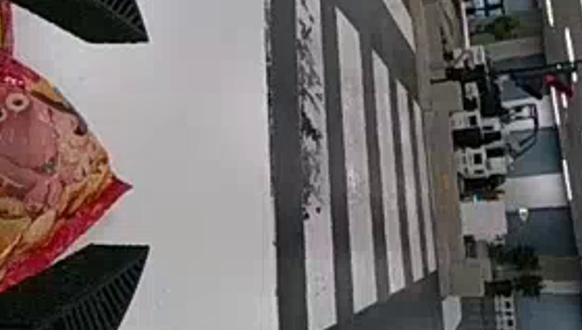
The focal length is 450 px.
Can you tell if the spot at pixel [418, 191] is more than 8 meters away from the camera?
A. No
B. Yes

A

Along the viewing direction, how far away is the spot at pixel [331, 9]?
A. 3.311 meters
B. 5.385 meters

A

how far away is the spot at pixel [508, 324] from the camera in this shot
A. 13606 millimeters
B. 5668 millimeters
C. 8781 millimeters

A

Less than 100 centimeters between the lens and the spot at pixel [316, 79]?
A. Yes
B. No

B

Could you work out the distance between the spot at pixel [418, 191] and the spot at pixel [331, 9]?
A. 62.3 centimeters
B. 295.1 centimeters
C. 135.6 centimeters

B

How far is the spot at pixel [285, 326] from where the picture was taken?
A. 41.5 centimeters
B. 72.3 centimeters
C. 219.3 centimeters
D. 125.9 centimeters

C

